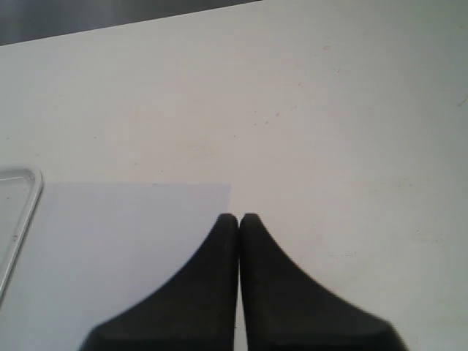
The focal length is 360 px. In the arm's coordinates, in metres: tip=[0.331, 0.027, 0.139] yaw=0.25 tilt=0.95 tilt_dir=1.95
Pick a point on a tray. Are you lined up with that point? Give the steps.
Tray: pixel (20, 180)
Going straight down, the gripper lands at: (270, 331)
Offset right in the image ≈ -0.243 m
Offset up in the image ≈ 0.145 m
Image right, in the arm's axes = (cos(yaw), sin(yaw)) = (cos(0.25), sin(0.25)) = (0.969, 0.247)
Image up, in the arm's axes = (-sin(yaw), cos(yaw)) = (-0.247, 0.969)
Move = offset right × image right + offset up × image up = -0.243 × (0.969, 0.247) + 0.145 × (-0.247, 0.969) = (-0.271, 0.080) m
Target = tip + move = (0.331, 0.027) + (-0.271, 0.080) = (0.060, 0.107) m
Length of the move = √((-0.271)² + 0.080²) = 0.283 m
Lined up (within 0.02 m)? 0.283 ≥ 0.02, so no
